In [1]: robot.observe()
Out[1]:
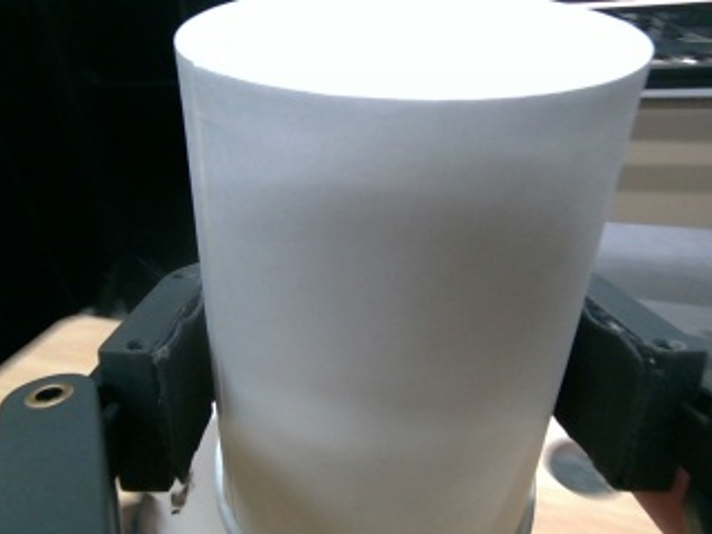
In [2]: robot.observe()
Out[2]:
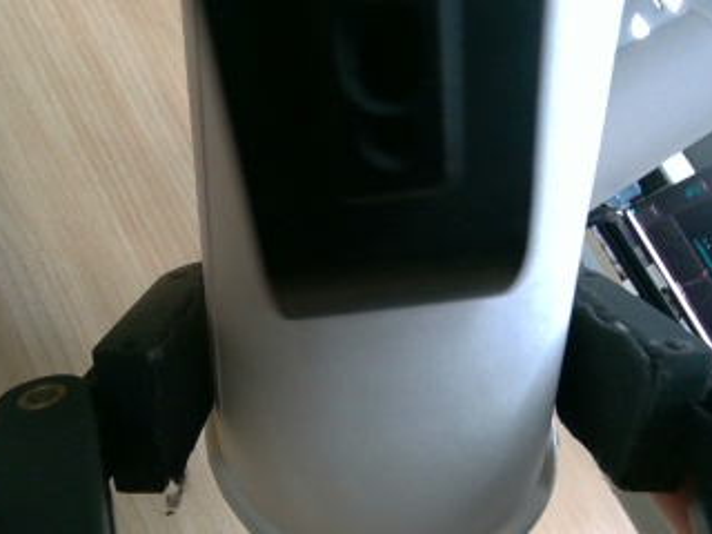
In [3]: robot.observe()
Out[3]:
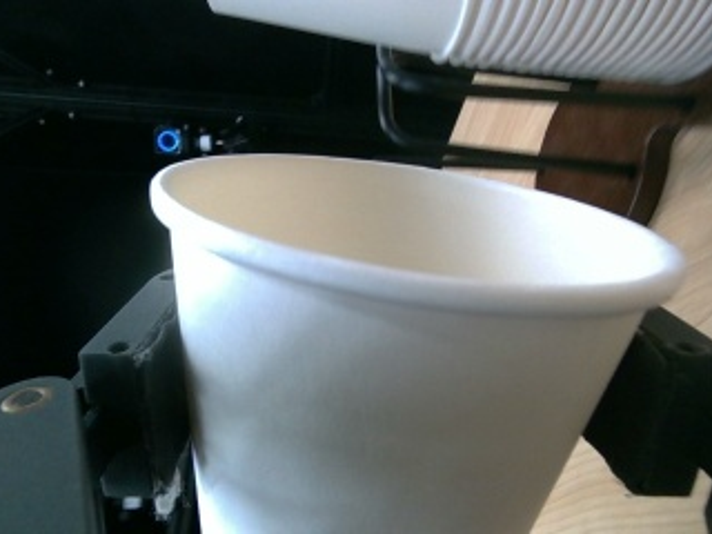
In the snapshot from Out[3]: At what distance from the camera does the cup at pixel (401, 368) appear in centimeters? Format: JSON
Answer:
{"result_cm": 5}
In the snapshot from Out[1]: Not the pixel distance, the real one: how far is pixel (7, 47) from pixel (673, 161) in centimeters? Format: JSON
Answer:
{"result_cm": 165}
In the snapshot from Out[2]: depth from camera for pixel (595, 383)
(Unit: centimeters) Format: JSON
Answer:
{"result_cm": 8}
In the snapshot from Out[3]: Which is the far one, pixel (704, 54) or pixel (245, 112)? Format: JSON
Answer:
{"result": "pixel (245, 112)"}
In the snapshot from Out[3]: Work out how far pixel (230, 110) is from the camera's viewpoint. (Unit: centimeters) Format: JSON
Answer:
{"result_cm": 136}
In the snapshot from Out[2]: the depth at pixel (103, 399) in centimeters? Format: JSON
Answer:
{"result_cm": 6}
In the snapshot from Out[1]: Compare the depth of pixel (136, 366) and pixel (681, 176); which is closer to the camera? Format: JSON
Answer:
{"result": "pixel (136, 366)"}
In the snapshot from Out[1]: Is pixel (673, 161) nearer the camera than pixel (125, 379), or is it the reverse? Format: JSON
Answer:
{"result": "pixel (125, 379)"}
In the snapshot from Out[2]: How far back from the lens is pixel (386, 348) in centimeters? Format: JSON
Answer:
{"result_cm": 6}
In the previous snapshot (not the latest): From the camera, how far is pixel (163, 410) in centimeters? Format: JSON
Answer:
{"result_cm": 7}
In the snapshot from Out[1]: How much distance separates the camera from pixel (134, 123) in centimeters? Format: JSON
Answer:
{"result_cm": 124}
